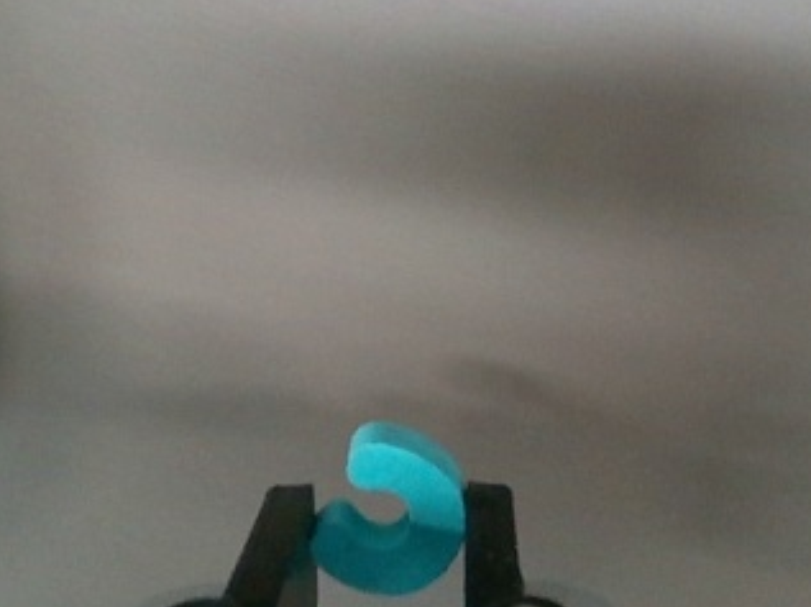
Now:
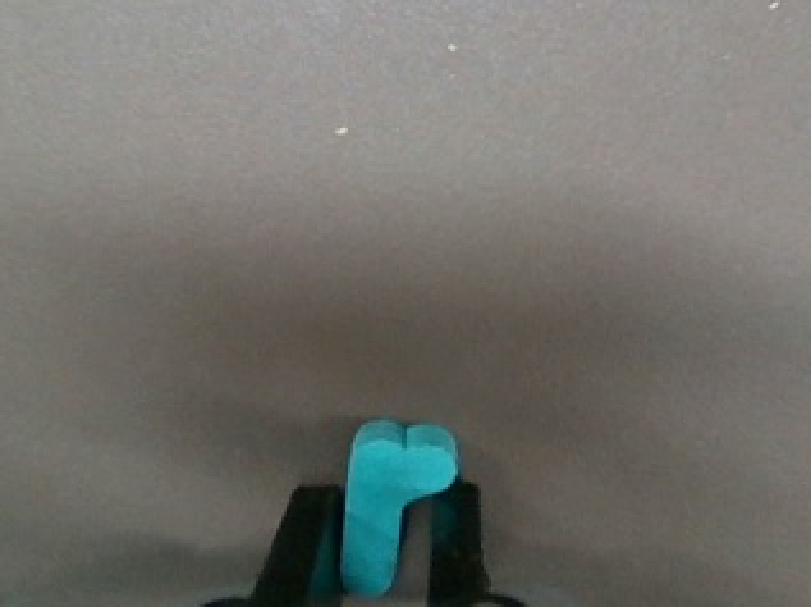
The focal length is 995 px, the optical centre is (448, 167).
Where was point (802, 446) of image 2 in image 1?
out of view
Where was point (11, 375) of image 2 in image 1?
out of view
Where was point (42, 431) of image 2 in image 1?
out of view
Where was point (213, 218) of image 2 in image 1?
out of view
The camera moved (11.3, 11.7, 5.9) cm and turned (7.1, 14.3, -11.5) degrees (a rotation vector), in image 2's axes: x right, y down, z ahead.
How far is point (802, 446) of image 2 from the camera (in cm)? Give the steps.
Same point in image 1: out of view, so can't triangulate
Depth ≈ 15.9 cm
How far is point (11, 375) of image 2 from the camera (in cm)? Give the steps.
Same point in image 1: out of view, so can't triangulate
Depth ≈ 15.1 cm
